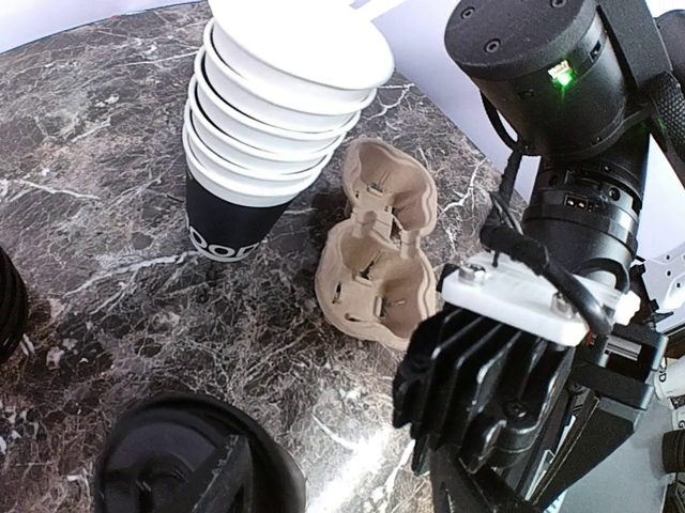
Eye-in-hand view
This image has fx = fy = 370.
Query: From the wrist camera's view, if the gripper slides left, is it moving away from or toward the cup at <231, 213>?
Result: Toward.
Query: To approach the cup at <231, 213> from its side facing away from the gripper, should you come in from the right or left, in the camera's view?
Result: Left.
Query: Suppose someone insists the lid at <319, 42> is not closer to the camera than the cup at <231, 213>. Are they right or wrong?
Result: Wrong.
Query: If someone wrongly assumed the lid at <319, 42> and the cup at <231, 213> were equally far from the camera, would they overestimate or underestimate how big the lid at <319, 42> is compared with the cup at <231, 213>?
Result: Overestimate.
